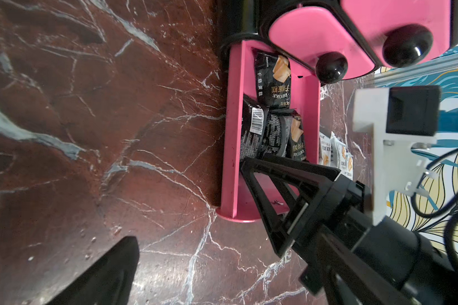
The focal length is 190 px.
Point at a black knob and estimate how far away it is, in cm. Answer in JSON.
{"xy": [409, 42], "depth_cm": 14.8}
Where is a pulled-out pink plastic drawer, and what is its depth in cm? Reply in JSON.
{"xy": [237, 210], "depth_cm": 19.2}
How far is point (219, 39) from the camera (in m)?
0.20
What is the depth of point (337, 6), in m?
0.13
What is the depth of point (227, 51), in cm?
20.2
